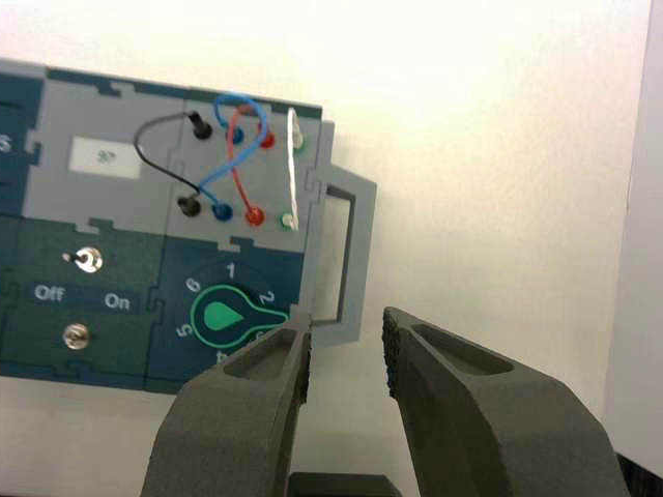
Given point (558, 308) and point (164, 159), return the one closer to the camera.

point (164, 159)

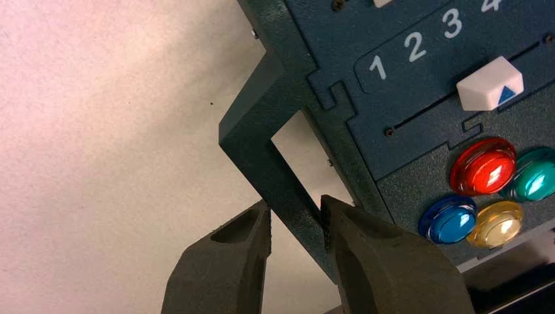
Given point (123, 212) and point (296, 103), return the one closer to the camera.

point (296, 103)

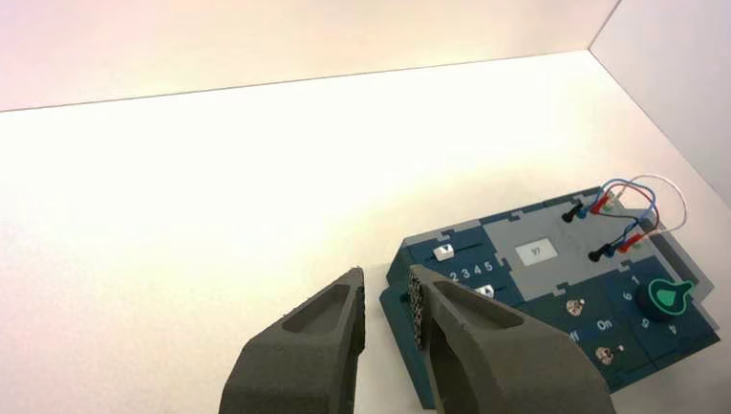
Given point (139, 267) and point (283, 359), return the one closer to the camera.

point (283, 359)

